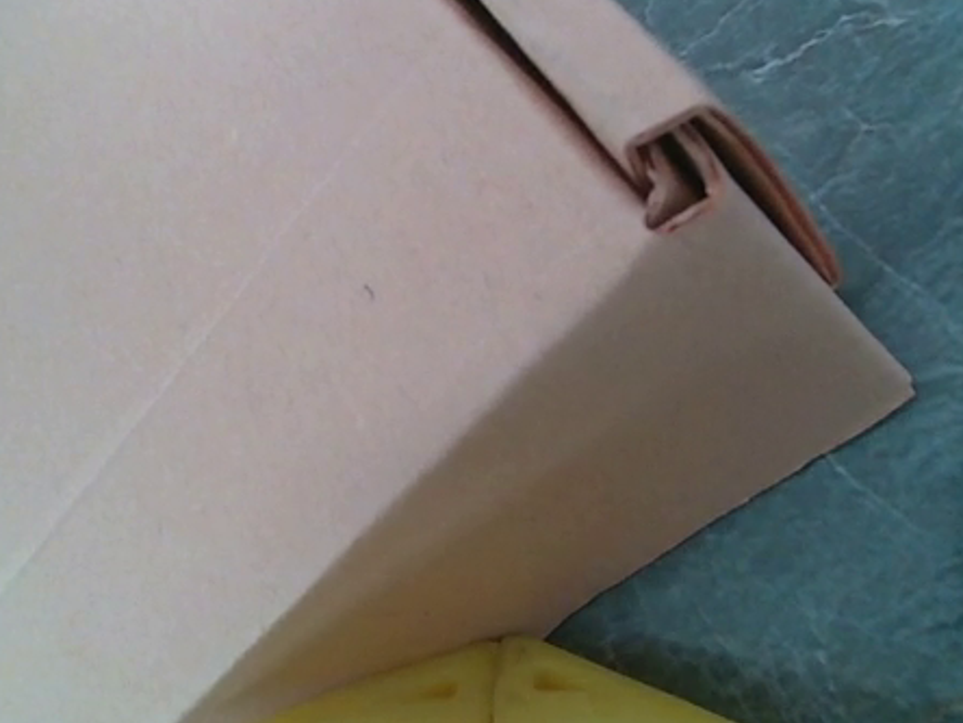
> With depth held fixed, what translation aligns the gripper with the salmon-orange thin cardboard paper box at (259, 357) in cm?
left 1.9cm, up 4.2cm
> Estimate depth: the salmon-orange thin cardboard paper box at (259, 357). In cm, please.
6.9cm
